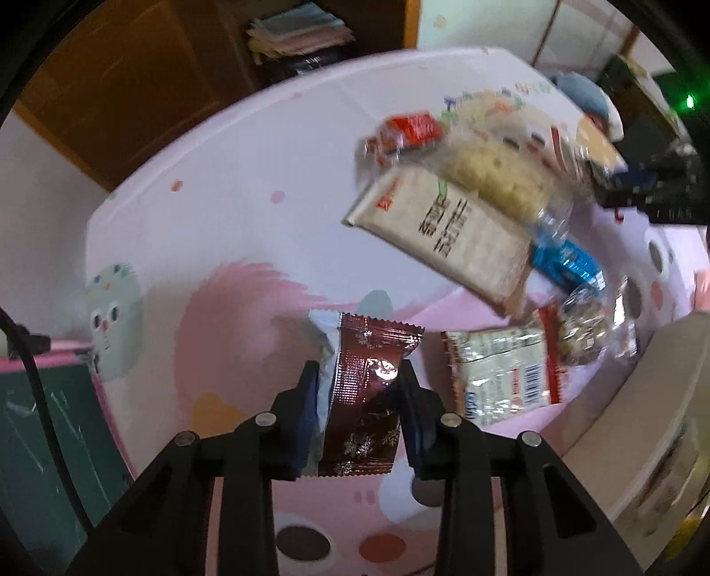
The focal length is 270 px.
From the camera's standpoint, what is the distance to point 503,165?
6.21 inches

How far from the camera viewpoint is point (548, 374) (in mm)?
145

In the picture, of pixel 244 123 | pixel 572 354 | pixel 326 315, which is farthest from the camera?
pixel 244 123

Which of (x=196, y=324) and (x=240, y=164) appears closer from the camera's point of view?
(x=196, y=324)

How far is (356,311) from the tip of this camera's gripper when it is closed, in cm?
5.0

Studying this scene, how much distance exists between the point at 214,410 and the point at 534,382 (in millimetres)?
218

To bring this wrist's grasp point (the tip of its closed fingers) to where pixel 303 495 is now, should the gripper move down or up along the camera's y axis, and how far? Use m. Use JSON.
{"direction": "down", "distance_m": 0.098}

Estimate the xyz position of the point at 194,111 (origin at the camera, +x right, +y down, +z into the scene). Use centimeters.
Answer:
(-69.5, -82.9, 82.8)

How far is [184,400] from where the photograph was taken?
0.165 m

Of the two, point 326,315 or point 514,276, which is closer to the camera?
point 326,315

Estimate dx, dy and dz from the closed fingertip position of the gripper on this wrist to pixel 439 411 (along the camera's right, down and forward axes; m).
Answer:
(0.029, 0.002, -0.048)

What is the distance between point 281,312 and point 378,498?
14.3cm

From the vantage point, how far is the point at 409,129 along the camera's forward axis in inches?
6.41

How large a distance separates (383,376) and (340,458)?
40 mm

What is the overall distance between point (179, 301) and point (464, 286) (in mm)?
210

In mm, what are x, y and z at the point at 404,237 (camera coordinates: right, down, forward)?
(33, -42, 174)

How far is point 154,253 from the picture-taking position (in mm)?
191

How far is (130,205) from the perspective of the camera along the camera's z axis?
0.205 m

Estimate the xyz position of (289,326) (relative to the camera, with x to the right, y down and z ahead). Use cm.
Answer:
(-4.1, 1.7, 17.3)

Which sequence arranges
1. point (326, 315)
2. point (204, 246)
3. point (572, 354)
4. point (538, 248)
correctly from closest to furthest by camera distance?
point (326, 315) < point (572, 354) < point (538, 248) < point (204, 246)

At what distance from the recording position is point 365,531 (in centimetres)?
14.1

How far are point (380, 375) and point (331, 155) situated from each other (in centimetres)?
17.6

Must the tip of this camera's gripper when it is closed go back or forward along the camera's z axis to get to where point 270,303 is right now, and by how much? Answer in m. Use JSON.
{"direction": "forward", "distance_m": 0.046}

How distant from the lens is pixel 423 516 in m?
0.141

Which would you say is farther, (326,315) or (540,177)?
(540,177)

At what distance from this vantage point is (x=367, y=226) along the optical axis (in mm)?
183

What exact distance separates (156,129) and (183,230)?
116.2cm
